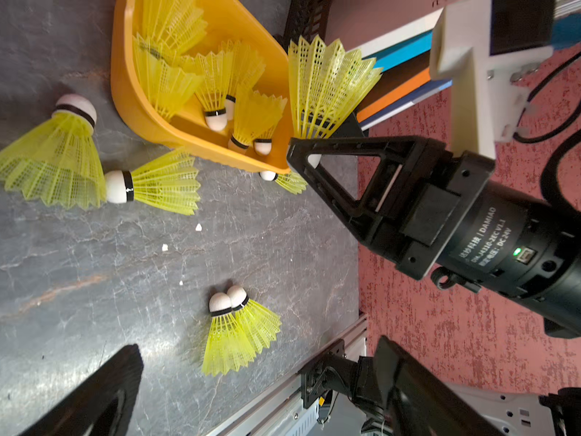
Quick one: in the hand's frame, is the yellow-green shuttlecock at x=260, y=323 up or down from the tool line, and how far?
171 millimetres down
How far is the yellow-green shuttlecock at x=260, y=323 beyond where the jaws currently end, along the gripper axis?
163 millimetres
